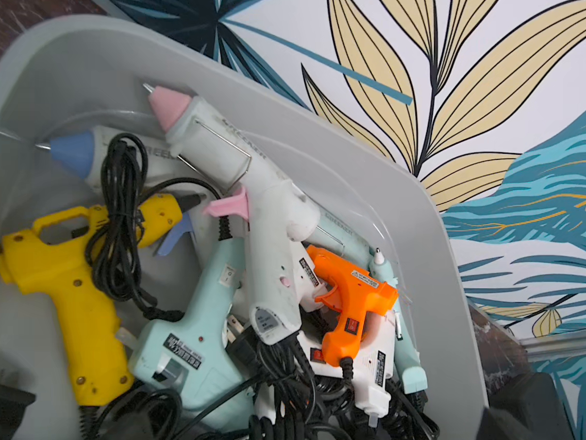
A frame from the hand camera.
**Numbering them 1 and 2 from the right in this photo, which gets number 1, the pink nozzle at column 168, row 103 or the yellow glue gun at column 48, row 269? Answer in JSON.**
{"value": "the pink nozzle"}

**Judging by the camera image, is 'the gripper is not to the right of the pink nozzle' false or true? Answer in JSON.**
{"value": "false"}

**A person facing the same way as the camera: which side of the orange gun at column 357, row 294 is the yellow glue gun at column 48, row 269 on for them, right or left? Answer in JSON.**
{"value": "left"}

